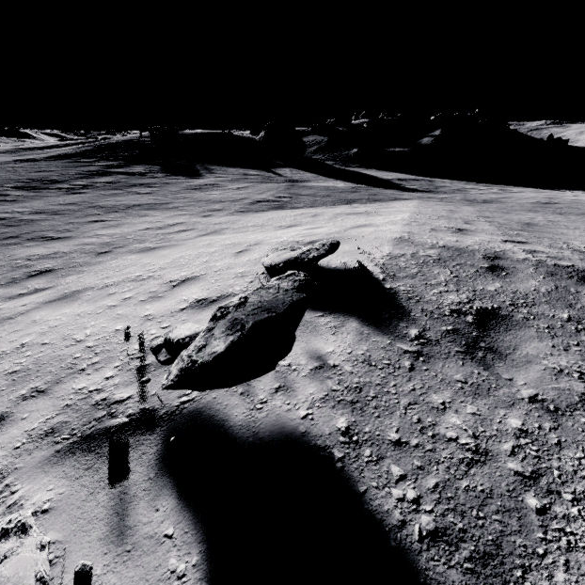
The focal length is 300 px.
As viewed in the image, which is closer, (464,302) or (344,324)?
(344,324)

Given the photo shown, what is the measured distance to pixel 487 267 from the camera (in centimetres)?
421

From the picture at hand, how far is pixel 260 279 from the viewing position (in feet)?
14.4

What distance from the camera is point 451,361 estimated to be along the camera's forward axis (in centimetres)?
266

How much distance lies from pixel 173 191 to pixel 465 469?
1632cm

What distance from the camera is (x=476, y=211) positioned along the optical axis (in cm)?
1064

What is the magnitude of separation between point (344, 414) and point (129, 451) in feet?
5.11

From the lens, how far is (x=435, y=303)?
3429 mm

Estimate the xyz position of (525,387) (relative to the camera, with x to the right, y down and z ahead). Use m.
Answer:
(1.87, 0.76, 2.44)

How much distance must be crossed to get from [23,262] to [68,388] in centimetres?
635

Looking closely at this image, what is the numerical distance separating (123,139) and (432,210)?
28668 mm

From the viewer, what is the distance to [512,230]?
728 centimetres

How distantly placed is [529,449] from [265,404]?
1796mm

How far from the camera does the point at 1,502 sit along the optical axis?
1946 millimetres

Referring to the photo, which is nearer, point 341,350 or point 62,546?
point 62,546

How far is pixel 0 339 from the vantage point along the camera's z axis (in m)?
4.03

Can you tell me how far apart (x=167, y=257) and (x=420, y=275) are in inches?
196

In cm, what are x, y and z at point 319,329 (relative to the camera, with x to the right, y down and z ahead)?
(27, 38, 308)

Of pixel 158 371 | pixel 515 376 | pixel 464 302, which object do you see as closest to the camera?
pixel 515 376

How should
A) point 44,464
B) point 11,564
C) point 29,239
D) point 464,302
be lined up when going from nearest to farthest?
point 11,564 < point 44,464 < point 464,302 < point 29,239

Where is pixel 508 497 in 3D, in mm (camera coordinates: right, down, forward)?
(1241, 1175, 1754)

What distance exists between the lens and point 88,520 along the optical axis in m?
1.77
